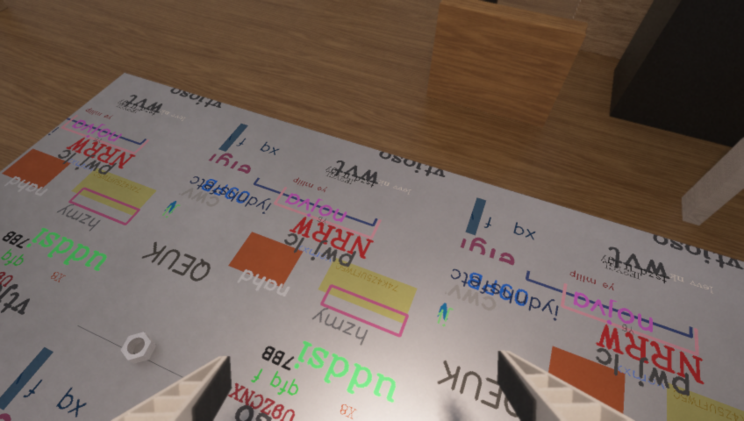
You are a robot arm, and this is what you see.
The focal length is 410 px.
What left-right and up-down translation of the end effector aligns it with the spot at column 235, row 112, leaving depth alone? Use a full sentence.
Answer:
The in-plane displacement between the gripper axis and the spot at column 235, row 112 amounts to 12.6cm to the left and 12.4cm up.
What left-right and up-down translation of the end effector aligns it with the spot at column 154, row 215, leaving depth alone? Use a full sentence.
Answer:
The in-plane displacement between the gripper axis and the spot at column 154, row 215 amounts to 16.9cm to the left and 3.3cm up.
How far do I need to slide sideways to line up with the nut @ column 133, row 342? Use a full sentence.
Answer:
The side offset from the fingertips to the nut @ column 133, row 342 works out to 15.0cm to the left.
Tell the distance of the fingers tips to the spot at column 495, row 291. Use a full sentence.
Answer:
From the end effector fingertips to the spot at column 495, row 291 it is 16.9cm.
